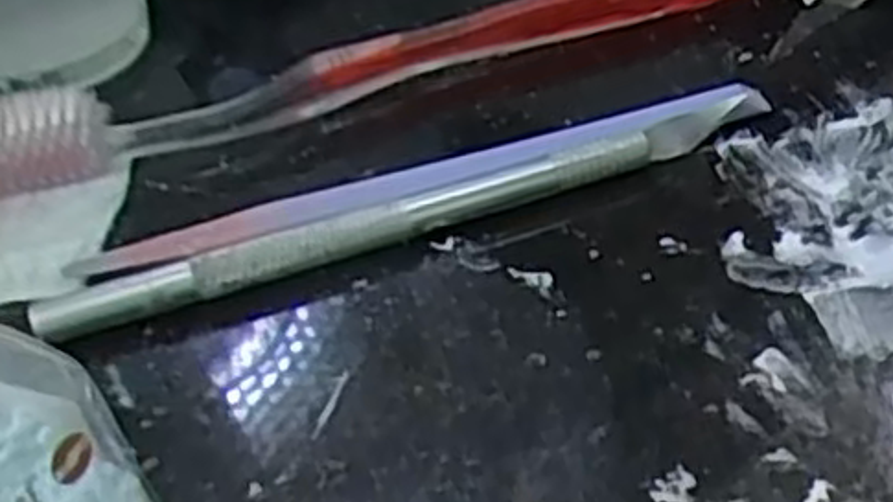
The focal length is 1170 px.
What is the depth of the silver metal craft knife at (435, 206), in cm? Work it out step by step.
Opposite edges: (23, 315), (762, 92)
Actual size across the line of sight ≈ 14.9 cm
Size in pixels = √((762 − 23)² + (315 − 92)²) = 772 px
Depth = focal length × actual size / size in pixels = 1170 × 14.9 / 772 = 22.6 cm
